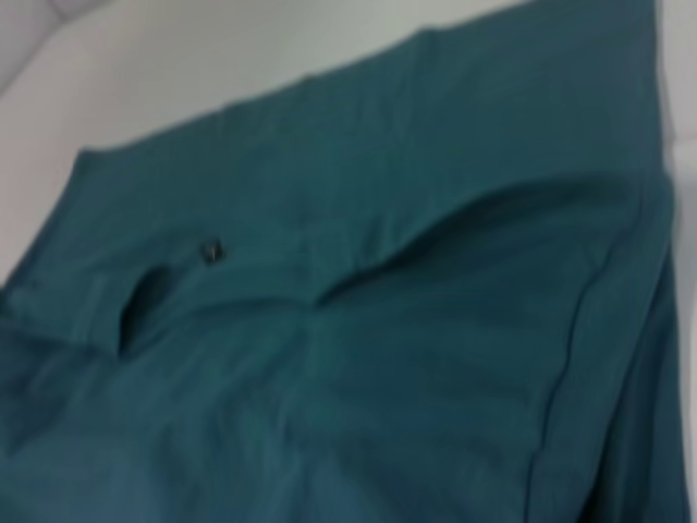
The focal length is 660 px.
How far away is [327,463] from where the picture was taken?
29.9cm

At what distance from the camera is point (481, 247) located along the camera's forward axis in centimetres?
33.7

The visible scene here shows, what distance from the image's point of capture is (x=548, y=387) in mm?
270

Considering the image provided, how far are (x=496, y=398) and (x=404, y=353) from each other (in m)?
0.054

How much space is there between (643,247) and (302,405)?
0.175 meters

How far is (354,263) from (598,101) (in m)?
0.165

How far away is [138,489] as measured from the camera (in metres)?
0.346

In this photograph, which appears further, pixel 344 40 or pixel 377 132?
pixel 344 40

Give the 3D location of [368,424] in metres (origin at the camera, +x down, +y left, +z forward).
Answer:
(0.073, -0.006, 0.301)

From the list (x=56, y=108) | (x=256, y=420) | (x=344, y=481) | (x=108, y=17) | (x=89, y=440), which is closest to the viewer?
(x=344, y=481)

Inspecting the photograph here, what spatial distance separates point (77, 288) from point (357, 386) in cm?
29.1

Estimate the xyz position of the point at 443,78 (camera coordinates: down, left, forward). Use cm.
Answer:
(-13.0, -6.3, 46.5)

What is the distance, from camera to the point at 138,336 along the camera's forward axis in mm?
436

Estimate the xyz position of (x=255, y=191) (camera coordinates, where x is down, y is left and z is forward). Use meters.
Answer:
(-0.054, 0.073, 0.487)

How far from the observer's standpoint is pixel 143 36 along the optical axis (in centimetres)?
85.9

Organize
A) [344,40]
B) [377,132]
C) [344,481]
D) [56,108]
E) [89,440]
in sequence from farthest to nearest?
[56,108], [344,40], [377,132], [89,440], [344,481]

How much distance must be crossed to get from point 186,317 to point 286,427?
133 millimetres

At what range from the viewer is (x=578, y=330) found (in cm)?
28.1

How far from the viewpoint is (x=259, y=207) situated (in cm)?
47.0

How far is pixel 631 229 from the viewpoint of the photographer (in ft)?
0.998

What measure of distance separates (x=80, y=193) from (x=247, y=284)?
0.286 metres

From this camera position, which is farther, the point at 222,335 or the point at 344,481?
the point at 222,335
